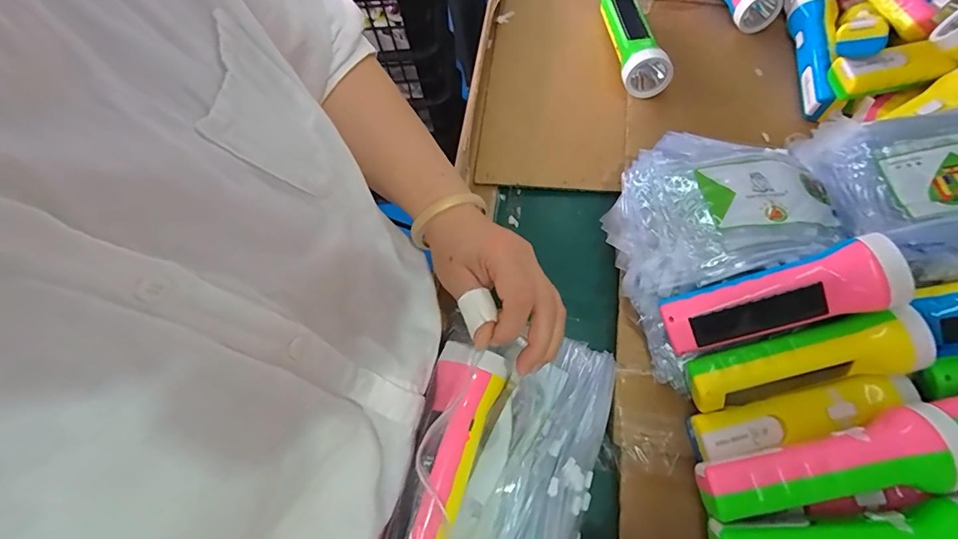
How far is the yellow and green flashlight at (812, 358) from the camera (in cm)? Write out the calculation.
Opposite edges: (688, 382), (932, 335)
Actual size ≈ 18.3 cm
Size in pixels = √((932 - 688)² + (382 - 335)²) = 248 px
Focal length ≈ 450 px
Depth = focal length × actual size / size in pixels = 450 × 18.3 / 248 = 33.2 cm
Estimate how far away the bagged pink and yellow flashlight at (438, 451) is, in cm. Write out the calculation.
Opposite edges: (479, 351), (416, 538)
Actual size ≈ 13.7 cm
Size in pixels = √((479 - 416)² + (538 - 351)²) = 197 px
Depth = focal length × actual size / size in pixels = 450 × 13.7 / 197 = 31.3 cm
